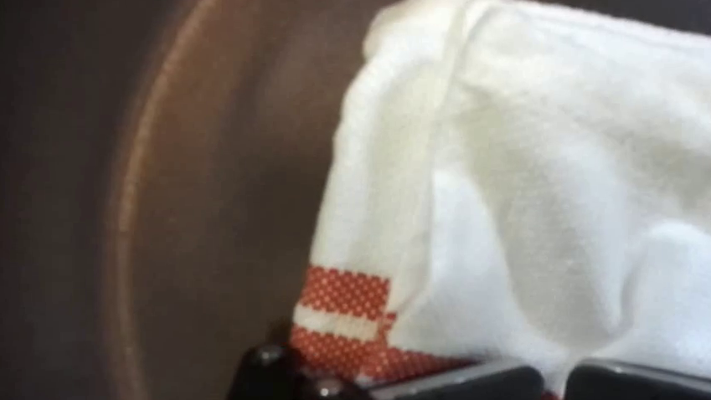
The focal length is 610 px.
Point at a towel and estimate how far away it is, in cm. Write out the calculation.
Location: (625, 176)
Edge pixels: (618, 359), (635, 23)
Size in the image = √((635 − 618)² + (359 − 23)²) = 336 px
True size ≈ 7.1 cm
Distance from the camera = focal length × true size ÷ size in the image = 610 × 7.1 ÷ 336 = 12.9 cm
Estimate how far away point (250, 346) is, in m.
0.152
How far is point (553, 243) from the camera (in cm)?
13.0
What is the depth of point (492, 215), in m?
0.133
